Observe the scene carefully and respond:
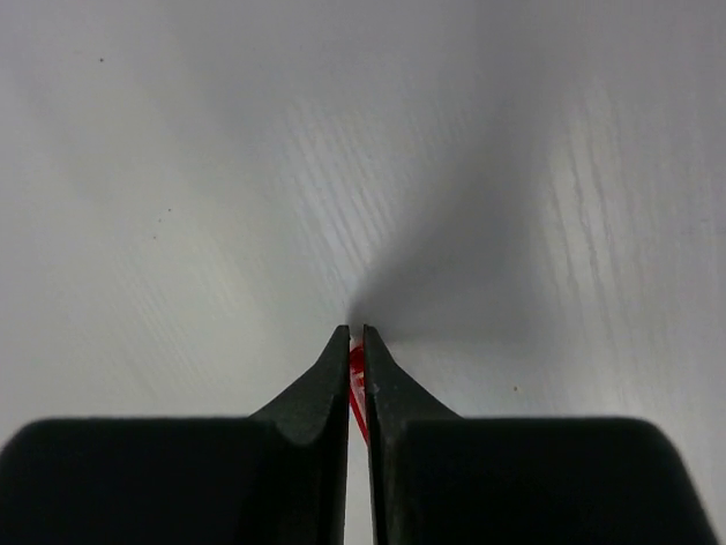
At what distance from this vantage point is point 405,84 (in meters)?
0.115

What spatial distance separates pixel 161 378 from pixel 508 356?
0.144 meters

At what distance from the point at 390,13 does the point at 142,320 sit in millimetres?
145

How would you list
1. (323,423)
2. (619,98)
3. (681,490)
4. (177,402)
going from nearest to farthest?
1. (681,490)
2. (323,423)
3. (619,98)
4. (177,402)

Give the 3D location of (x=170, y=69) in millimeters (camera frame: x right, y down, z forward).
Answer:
(-56, -59, 130)

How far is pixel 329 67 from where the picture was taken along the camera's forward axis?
0.387ft

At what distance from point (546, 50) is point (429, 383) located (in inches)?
4.18

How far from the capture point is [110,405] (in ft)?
0.699

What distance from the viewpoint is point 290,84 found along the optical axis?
12.3 centimetres

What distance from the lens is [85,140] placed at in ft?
0.486

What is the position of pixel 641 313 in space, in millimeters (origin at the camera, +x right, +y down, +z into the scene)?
(78, 12, 126)

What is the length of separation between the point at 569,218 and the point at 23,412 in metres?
0.277

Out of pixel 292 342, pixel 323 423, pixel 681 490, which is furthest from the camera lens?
pixel 292 342

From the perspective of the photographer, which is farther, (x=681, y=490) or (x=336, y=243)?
(x=336, y=243)

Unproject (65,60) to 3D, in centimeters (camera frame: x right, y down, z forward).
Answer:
(-9.1, -6.5, 13.7)

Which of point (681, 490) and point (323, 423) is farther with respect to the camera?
point (323, 423)

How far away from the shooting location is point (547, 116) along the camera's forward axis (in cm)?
11.0

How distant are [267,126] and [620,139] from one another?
0.093m

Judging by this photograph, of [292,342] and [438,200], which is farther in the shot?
[292,342]

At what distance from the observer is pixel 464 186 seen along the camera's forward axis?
0.123 meters

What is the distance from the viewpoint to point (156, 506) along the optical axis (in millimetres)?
31

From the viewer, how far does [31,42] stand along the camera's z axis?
13.7 cm
